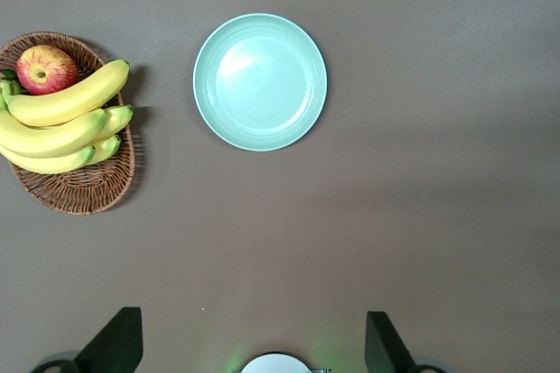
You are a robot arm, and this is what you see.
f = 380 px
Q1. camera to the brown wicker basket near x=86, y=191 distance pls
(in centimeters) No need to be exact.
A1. 63

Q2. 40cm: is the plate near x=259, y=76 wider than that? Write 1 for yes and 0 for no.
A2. 0

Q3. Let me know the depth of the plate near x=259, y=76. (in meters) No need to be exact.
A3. 0.58

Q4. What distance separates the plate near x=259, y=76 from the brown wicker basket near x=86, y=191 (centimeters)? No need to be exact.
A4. 34

